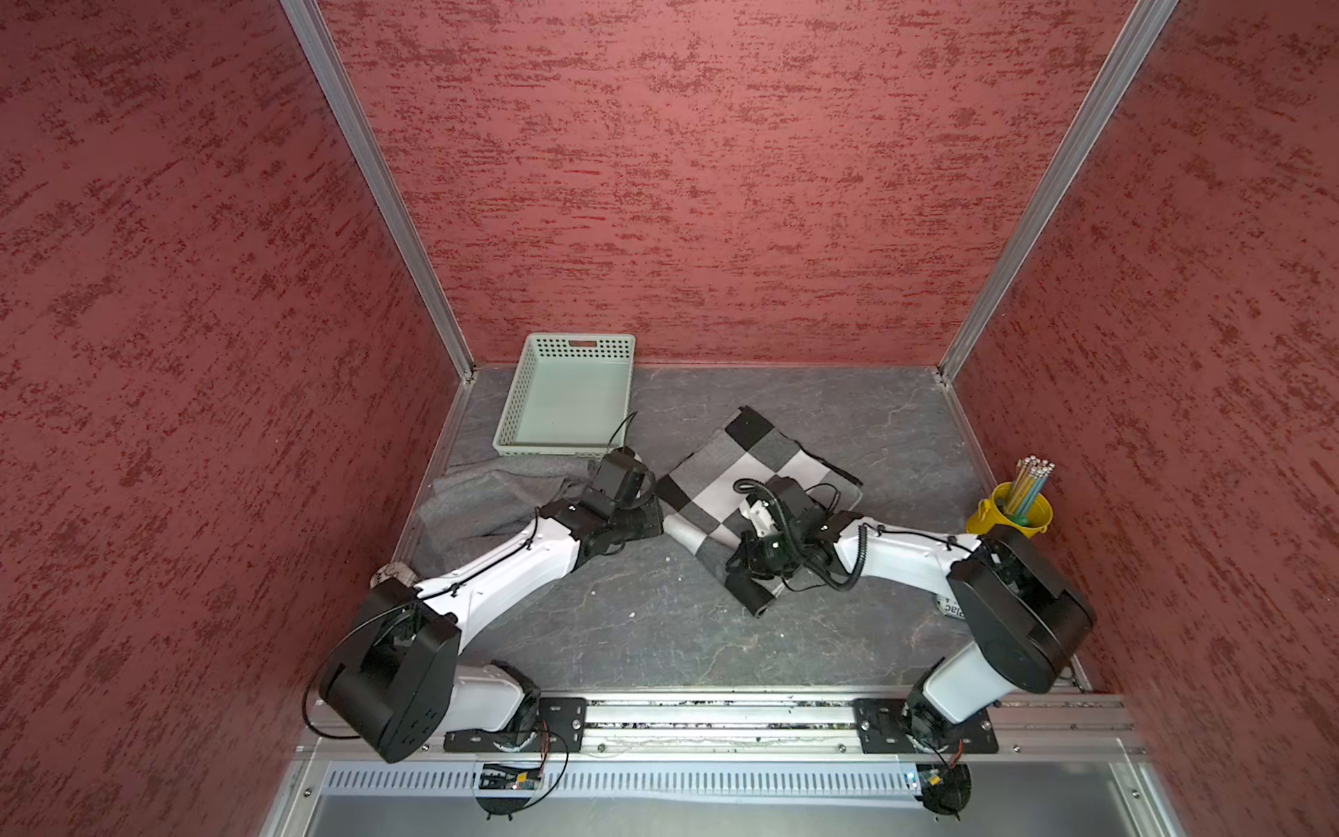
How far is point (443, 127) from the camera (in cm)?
84.4
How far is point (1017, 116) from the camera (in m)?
0.83
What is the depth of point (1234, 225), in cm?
62.0
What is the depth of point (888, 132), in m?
0.84
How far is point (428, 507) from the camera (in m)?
0.95
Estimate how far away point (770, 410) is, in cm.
116.3
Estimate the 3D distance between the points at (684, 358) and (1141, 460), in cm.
87.2
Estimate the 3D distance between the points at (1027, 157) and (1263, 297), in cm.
43.6
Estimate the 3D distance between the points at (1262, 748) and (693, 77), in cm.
113.8
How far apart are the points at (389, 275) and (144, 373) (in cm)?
49.6
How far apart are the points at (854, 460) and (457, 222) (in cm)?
92.9
